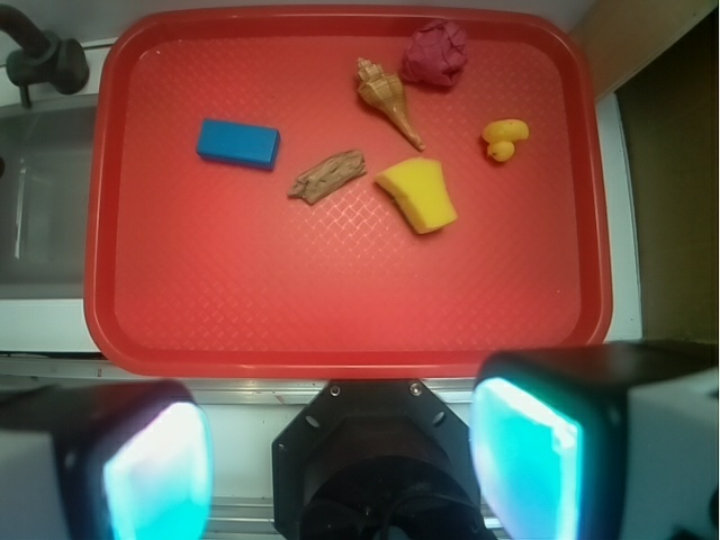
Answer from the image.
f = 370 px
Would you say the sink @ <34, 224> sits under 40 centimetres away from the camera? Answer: Yes.
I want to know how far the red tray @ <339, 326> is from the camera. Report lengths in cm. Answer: About 28.7 centimetres.
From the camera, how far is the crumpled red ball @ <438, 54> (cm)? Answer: About 27.4 centimetres.
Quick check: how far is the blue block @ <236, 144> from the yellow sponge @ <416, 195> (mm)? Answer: About 143 millimetres.
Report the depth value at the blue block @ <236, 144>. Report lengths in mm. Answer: About 285 millimetres.
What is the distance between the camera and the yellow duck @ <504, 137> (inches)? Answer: About 11.0 inches.
